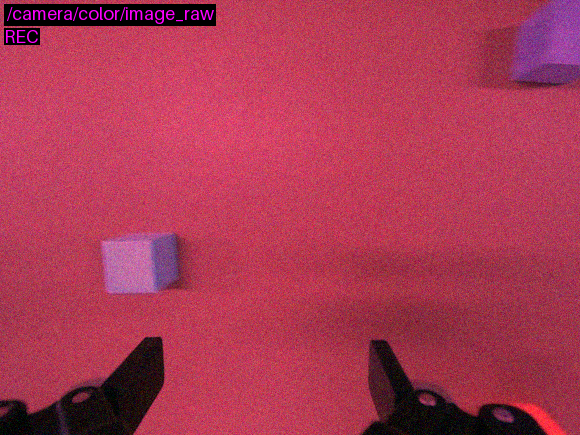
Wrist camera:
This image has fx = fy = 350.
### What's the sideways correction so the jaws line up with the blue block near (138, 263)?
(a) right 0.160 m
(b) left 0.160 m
b

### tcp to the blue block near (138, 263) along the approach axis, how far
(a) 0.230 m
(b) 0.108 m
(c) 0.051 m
a

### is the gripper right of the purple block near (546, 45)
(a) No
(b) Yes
a

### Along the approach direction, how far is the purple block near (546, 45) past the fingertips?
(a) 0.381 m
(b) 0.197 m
b

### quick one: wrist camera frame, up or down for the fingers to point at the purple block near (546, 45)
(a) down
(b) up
b

